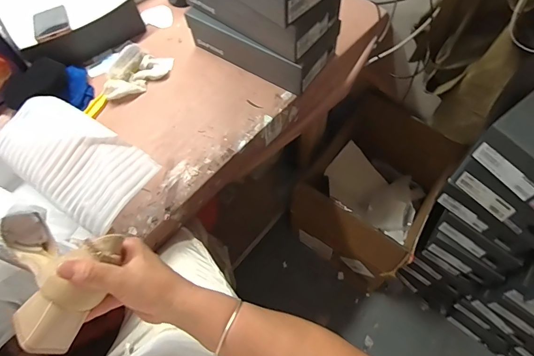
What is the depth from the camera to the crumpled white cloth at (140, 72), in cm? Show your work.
Edge pixels: (107, 71), (170, 71)
True size across the view: about 13.8 cm
Apparent size = 170 - 107 = 63 px
Focal length: about 370 px
Distance = focal length * true size / apparent size = 370 * 13.8 / 63 = 81.0 cm
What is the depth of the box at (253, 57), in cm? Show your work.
Edge pixels: (185, 16), (340, 31)
True size across the view: about 34.7 cm
Apparent size = sqrt((340 - 185)^2 + (31 - 16)^2) = 156 px
Distance = focal length * true size / apparent size = 370 * 34.7 / 156 = 82.3 cm
